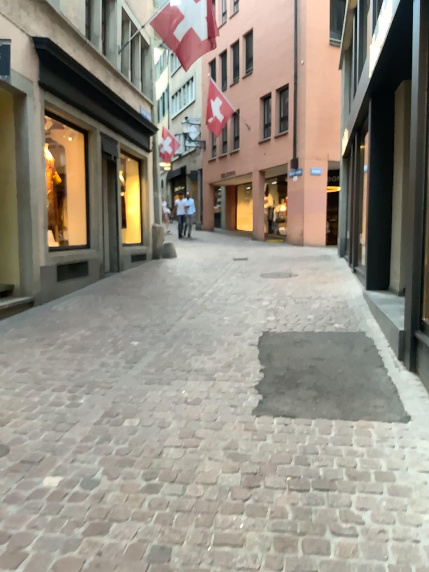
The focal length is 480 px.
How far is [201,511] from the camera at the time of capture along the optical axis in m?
2.04

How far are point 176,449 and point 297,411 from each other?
837mm

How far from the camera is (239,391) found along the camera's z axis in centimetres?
335

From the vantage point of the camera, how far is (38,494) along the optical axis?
2.22 meters

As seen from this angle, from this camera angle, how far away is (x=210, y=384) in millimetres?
3490

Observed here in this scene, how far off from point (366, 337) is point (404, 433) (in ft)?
6.29

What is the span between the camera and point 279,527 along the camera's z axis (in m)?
1.92

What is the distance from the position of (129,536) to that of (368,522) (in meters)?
0.96

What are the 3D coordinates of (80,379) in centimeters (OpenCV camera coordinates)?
(-101, 76, 363)

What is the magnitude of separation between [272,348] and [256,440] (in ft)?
5.65

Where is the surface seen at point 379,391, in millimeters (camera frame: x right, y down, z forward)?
(1123, 752, 3250)

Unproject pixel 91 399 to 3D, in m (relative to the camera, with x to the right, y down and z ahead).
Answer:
(-0.83, 0.81, 3.26)

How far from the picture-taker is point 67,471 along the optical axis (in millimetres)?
2396

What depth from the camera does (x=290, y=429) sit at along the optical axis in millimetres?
2762

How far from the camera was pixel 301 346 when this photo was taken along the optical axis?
436cm

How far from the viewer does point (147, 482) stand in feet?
7.43

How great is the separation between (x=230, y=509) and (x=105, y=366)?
2.13m
